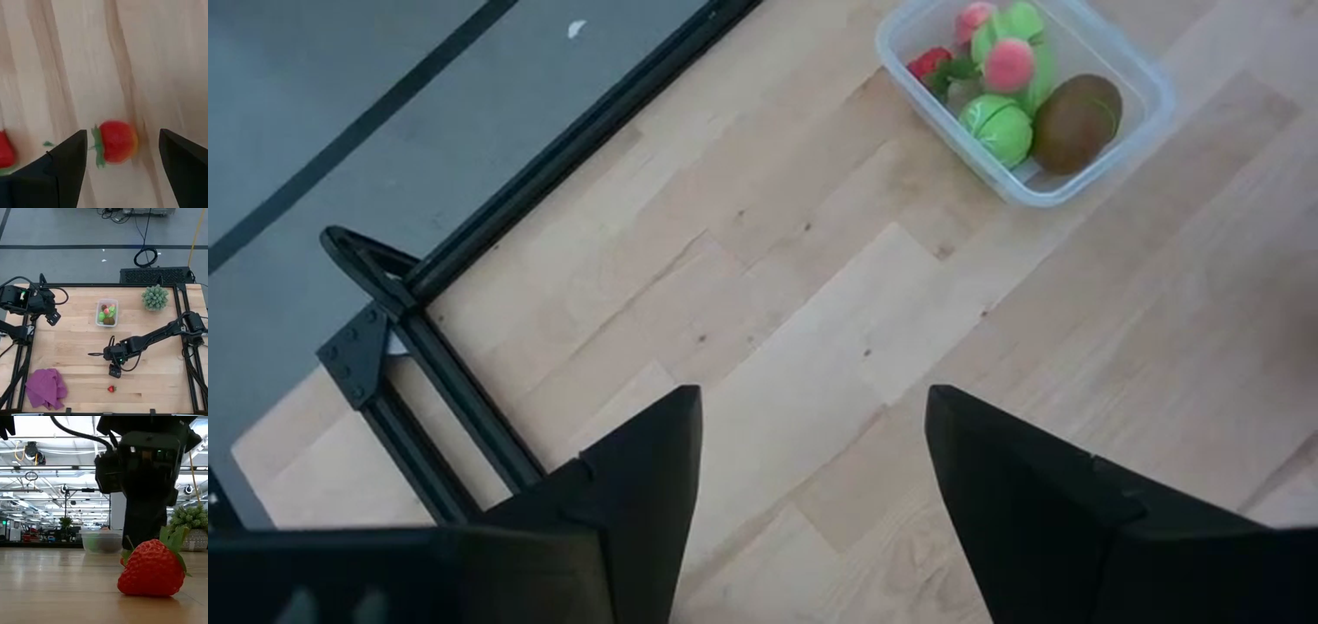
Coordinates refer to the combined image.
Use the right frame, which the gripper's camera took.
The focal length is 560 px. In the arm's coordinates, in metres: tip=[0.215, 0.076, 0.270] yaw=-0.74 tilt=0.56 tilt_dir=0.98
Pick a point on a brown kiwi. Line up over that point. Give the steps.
Brown kiwi: pixel (1077, 118)
Going straight down, the gripper lands at: (822, 431)
Error right in the picture ≈ 0.164 m
Error up in the picture ≈ 0.192 m
Picture right, in the arm's axes = (cos(yaw), sin(yaw)) = (cos(-0.74), sin(-0.74)) = (0.738, -0.674)
Picture up, in the arm's axes = (-sin(yaw), cos(yaw)) = (0.674, 0.738)
Move = error right · picture right + error up · picture up = 0.164 · (0.738, -0.674) + 0.192 · (0.674, 0.738) = (0.250, 0.031) m
Target = tip + move = (0.215, 0.076) + (0.250, 0.031) = (0.465, 0.107) m
Length of the move = √(0.250² + 0.031²) = 0.252 m
Lined up to begin with (within 0.02 m)? 0.252 ≥ 0.02, so no
